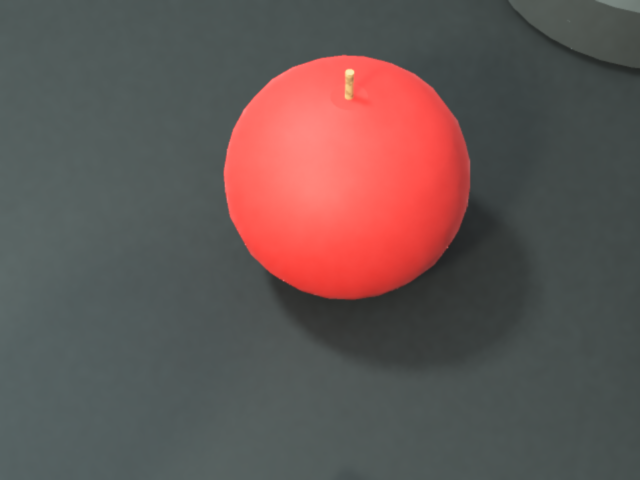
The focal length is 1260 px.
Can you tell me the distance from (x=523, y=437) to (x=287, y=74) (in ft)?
0.444

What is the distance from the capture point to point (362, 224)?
1.233ft

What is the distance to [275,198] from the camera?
1.247 ft

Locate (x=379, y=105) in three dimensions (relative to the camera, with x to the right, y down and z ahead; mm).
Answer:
(18, -41, 382)

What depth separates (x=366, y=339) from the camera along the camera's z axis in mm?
416

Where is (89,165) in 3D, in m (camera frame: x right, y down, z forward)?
(-0.085, -0.027, 0.464)

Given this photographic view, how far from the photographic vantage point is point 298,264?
38.8 centimetres

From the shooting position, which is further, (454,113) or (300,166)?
(454,113)

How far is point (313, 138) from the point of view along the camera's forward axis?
0.376m

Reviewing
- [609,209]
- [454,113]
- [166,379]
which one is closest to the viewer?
[166,379]

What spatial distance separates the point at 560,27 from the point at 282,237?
174mm

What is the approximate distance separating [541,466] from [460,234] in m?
0.093

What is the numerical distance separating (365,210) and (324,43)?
5.88 inches

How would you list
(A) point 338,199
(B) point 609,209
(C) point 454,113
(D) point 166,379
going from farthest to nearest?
(C) point 454,113 → (B) point 609,209 → (D) point 166,379 → (A) point 338,199

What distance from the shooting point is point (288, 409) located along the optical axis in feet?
1.310

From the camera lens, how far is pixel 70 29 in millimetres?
511

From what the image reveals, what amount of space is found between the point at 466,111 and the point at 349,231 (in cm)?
12.4

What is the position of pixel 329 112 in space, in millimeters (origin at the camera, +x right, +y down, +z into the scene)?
(3, -38, 380)

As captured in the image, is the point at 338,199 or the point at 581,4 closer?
the point at 338,199

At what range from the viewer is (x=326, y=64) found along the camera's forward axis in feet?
1.303

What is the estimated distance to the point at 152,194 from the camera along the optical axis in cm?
45.6

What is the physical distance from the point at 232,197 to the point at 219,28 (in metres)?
0.135
